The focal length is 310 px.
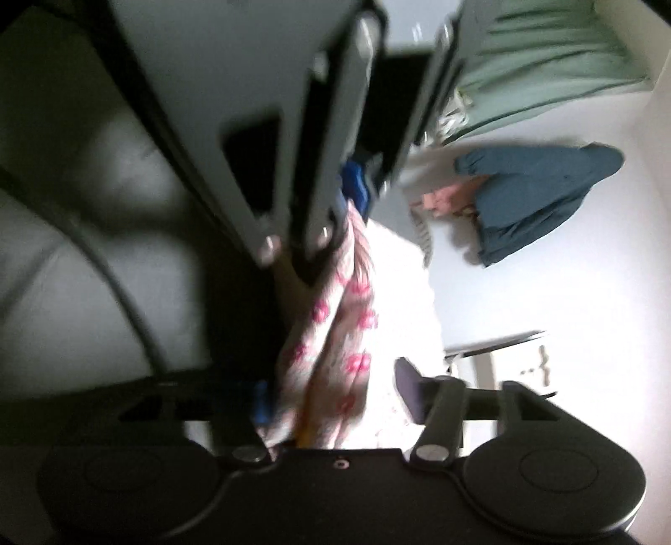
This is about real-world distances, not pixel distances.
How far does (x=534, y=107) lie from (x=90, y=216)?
158.4cm

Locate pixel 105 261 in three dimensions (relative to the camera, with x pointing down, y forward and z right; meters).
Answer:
(-0.012, 0.103, -0.101)

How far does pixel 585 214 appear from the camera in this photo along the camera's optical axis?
1.31 m

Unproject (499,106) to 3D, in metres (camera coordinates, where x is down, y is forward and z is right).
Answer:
(-0.834, 1.101, 0.710)

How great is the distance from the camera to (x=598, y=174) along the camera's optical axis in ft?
3.50

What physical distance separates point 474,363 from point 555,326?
507 mm

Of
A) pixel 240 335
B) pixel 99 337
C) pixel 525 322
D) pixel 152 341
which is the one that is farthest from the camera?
pixel 525 322

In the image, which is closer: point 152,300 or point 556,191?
point 152,300

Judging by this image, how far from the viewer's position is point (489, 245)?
141.4 cm

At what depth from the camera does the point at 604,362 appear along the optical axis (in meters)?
1.26

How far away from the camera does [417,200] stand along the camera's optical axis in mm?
1721

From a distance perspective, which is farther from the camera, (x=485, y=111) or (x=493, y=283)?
(x=493, y=283)

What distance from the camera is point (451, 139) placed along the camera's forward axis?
4.063 ft

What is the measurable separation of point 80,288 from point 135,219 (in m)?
0.04

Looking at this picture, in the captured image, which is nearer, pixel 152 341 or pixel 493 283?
pixel 152 341

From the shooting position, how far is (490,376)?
1.49 meters

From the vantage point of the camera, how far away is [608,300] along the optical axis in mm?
1259

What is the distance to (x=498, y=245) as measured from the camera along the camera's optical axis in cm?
139.7

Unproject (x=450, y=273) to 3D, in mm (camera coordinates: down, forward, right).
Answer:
(-96, 1670, 598)

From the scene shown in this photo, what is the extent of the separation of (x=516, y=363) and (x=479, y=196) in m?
0.87

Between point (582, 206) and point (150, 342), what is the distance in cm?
192.2

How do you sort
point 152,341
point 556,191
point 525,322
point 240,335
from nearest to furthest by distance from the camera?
point 152,341, point 240,335, point 556,191, point 525,322

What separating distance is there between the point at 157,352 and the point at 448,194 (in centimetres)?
145.4
